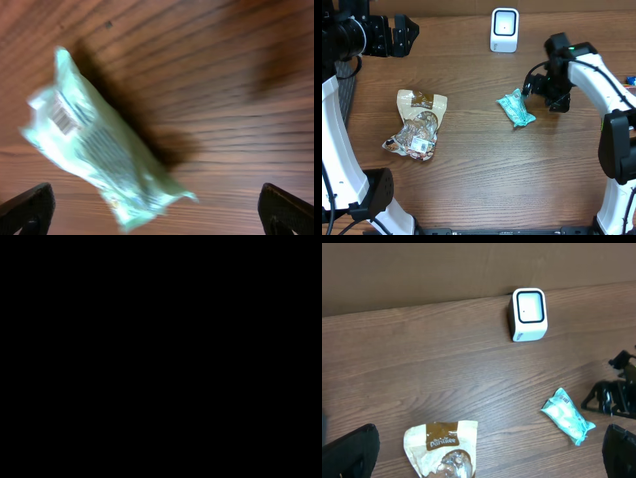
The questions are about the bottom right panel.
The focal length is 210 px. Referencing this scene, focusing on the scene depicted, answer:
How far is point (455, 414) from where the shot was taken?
509 millimetres

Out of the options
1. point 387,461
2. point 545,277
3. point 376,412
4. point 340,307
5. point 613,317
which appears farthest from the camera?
point 613,317

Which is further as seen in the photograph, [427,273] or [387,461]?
[427,273]

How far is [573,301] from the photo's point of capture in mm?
672

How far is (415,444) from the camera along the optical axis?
1.456 ft

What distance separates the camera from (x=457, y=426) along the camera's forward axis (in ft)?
1.581

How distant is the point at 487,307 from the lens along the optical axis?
626 millimetres

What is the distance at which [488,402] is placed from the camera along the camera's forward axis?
1.733ft

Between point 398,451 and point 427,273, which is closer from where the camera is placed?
point 398,451

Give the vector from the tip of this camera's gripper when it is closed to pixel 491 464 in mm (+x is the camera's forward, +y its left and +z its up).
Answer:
(384, -26, -202)

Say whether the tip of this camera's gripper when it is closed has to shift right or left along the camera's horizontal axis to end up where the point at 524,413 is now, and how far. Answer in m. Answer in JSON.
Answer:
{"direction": "right", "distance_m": 0.113}

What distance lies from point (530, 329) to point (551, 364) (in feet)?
0.389

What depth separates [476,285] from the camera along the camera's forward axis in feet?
1.924

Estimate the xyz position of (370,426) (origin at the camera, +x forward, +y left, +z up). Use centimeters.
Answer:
(9.4, 4.7, -2.9)

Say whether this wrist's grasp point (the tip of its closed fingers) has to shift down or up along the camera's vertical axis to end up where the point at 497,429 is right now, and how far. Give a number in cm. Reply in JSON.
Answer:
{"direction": "down", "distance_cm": 13.2}

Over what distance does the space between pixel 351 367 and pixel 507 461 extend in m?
0.434

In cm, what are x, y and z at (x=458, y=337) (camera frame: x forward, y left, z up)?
(58.3, 5.5, 6.3)

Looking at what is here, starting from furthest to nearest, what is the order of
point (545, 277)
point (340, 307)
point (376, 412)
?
point (545, 277), point (340, 307), point (376, 412)

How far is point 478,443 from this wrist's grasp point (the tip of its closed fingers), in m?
0.428

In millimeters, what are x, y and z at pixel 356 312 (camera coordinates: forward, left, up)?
(576, 325, 128)

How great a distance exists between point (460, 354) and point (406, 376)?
0.147 m

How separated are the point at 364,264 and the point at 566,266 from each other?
20.14 inches

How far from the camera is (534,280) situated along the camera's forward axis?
620 mm

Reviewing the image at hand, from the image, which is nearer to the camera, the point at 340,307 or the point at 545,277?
the point at 340,307

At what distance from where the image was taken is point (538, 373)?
0.570 metres

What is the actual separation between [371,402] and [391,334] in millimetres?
180

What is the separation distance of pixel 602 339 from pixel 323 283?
748mm
